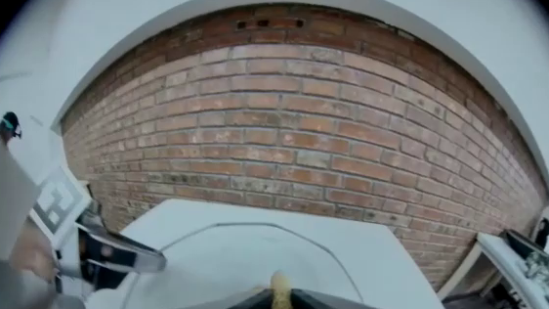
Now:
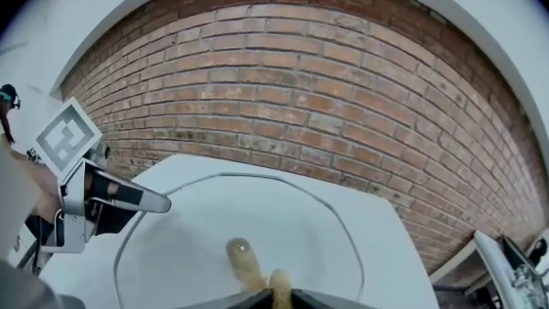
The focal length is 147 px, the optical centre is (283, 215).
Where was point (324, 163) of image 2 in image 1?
[317, 197]
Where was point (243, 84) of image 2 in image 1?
[231, 127]
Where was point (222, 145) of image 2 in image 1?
[215, 188]
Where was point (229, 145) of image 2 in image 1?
[222, 187]
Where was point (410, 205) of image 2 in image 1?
[408, 225]
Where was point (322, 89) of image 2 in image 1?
[306, 126]
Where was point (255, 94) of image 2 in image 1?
[243, 136]
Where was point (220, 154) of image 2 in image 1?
[214, 196]
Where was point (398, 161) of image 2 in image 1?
[389, 185]
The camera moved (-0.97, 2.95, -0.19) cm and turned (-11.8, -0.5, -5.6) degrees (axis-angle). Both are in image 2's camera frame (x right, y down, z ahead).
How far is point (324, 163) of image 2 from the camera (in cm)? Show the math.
In image 1: (317, 197)
Lens distortion: small
With the camera's turn undone = (317, 197) rotated by (11.8, 0.5, 5.6) degrees = (323, 169)
Shift in y = 169 - 163 = 6 px, too small to triangulate
Depth by eye ≈ 52.2 cm
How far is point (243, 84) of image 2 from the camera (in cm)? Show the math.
In image 1: (231, 127)
Lens distortion: too large to triangulate
Depth by eye ≈ 38.7 cm
